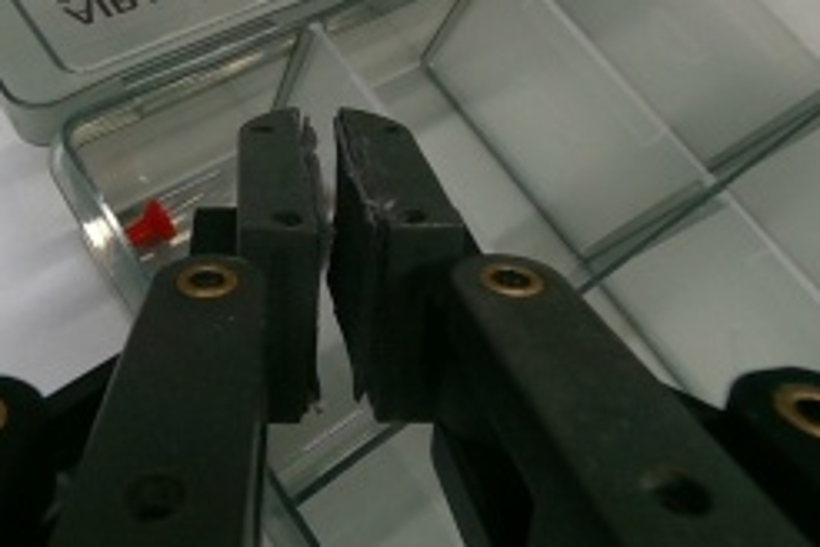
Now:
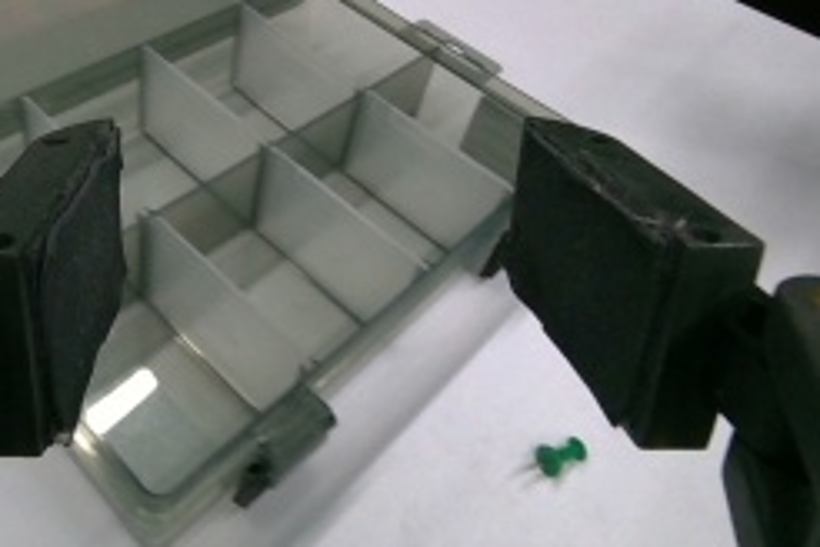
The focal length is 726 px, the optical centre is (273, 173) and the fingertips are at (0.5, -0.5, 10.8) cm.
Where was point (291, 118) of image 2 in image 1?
[666, 92]
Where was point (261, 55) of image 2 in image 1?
out of view
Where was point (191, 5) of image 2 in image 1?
out of view
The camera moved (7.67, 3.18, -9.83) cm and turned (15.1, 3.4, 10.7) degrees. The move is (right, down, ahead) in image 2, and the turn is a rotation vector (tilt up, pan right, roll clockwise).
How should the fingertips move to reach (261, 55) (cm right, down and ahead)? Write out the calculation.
Same point in image 1: out of view, so can't triangulate
Estimated depth ≈ 29.1 cm
Right of the camera = (x − centre x) × depth ÷ focal length = (261 − 273) × 29.1 ÷ 726 = -0.5 cm
Down from the camera = (y − centre y) × depth ÷ focal length = (55 − 173) × 29.1 ÷ 726 = -4.7 cm
From the fingertips = (right, down, depth) − fingertips = (-0.5, -4.7, 29.1) − (0.5, -0.5, 10.8) = (-1.0, -4.2, 18.3) cm
Would the fingertips close on that exact spot? no
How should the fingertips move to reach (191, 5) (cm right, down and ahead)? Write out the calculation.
Same point in image 1: out of view, so can't triangulate
Estimated depth ≈ 34.3 cm
Right of the camera = (x − centre x) × depth ÷ focal length = (191 − 273) × 34.3 ÷ 726 = -3.9 cm
Down from the camera = (y − centre y) × depth ÷ focal length = (5 − 173) × 34.3 ÷ 726 = -7.9 cm
From the fingertips = (right, down, depth) − fingertips = (-3.9, -7.9, 34.3) − (0.5, -0.5, 10.8) = (-4.4, -7.4, 23.5) cm
Would the fingertips close on that exact spot? no
